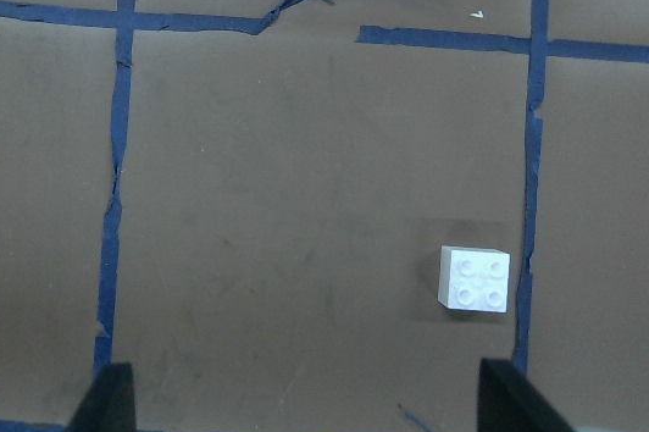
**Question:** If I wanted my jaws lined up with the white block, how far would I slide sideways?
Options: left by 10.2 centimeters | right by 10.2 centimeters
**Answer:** right by 10.2 centimeters

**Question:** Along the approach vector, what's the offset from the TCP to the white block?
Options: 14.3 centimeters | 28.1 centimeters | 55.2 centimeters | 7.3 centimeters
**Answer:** 14.3 centimeters

